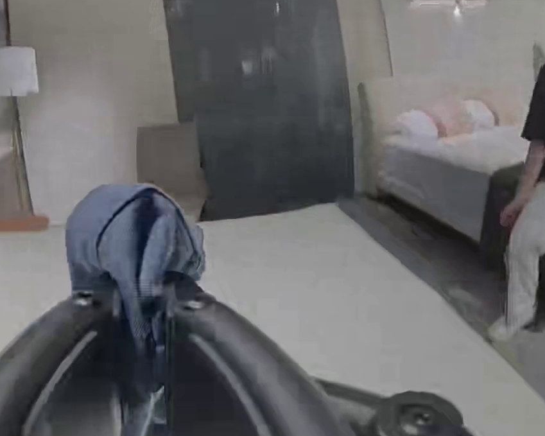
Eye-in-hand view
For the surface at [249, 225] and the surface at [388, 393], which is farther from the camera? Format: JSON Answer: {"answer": "surface at [249, 225]"}
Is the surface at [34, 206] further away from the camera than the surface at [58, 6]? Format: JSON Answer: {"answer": true}
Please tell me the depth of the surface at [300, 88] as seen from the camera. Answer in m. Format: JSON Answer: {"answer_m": 2.89}
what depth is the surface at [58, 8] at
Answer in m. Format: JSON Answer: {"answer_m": 2.23}
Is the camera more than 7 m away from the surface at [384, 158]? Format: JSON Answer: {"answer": false}
